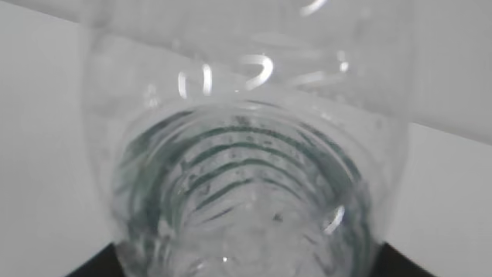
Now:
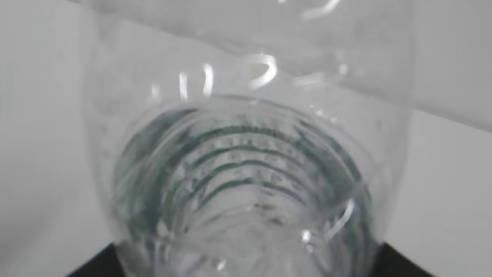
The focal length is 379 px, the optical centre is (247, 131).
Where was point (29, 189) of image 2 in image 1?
[22, 209]
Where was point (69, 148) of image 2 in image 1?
[68, 167]
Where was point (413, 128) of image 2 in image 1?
[435, 145]
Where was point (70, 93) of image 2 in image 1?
[72, 112]
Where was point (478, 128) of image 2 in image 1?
out of view
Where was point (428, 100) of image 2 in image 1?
[448, 117]
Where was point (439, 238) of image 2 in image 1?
[478, 260]
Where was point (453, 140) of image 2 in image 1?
[479, 157]
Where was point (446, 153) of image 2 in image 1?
[474, 170]
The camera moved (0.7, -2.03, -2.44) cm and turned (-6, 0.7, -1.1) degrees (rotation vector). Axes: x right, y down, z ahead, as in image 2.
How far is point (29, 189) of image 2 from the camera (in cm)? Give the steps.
In image 1: (22, 209)
Lens distortion: small
Without the rotation = (22, 209) rotated by (6, -0.7, 1.1) degrees = (18, 164)
Shift in y = 164 − 189 = -25 px
Pixels from centre = 164 − 131 = 33 px
Depth = (focal length × move down − pixels from centre × move ahead) ÷ shift = (379 × (-2.03) − 33 × (-2.44)) ÷ (-25) = (-769.37 − (-80.52)) ÷ (-25) = -688.85 ÷ (-25) = 27.6 cm
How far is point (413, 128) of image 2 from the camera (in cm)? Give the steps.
In image 1: (435, 145)
Lens distortion: small
Without the rotation = (435, 145) rotated by (6, -0.7, 1.1) degrees = (430, 109)
Shift in y = 109 − 128 = -19 px
Pixels from centre = 109 − 131 = -22 px
Depth = (focal length × move down − pixels from centre × move ahead) ÷ shift = (379 × (-2.03) − (-22) × (-2.44)) ÷ (-19) = (-769.37 − 53.68) ÷ (-19) = -823.05 ÷ (-19) = 43.3 cm
